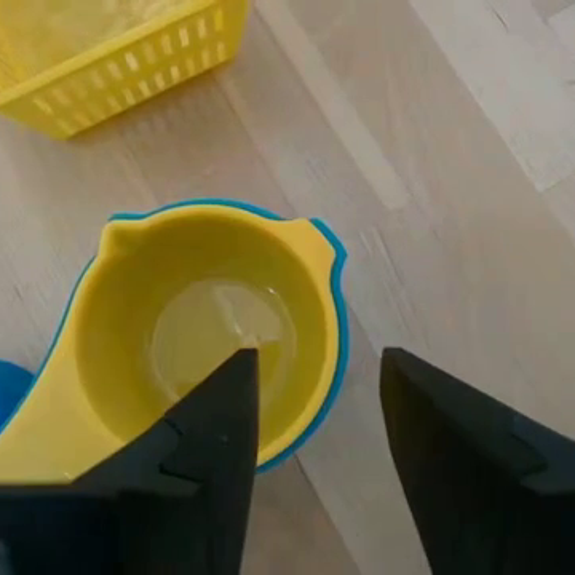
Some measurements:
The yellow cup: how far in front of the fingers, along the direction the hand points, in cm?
~8.9 cm
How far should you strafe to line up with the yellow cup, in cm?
3.6 cm left
